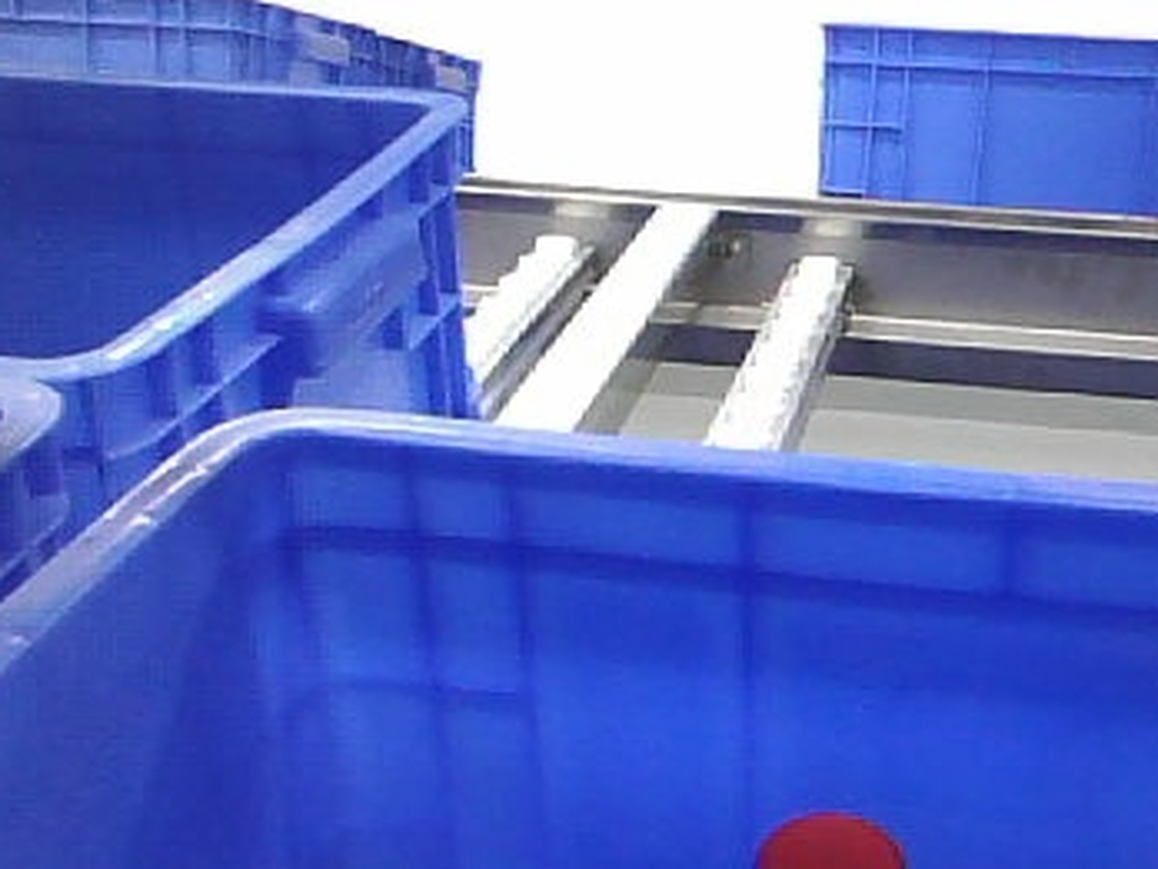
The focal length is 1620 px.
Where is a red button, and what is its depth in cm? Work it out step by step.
Pixel: (820, 857)
Edge pixels: (757, 867), (903, 867)
Size in the image = 903 − 757 = 146 px
True size ≈ 3.7 cm
Distance from the camera = focal length × true size ÷ size in the image = 1620 × 3.7 ÷ 146 = 41.1 cm
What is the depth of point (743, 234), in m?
0.964
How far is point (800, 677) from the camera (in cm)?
44.0
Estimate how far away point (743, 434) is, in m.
0.809
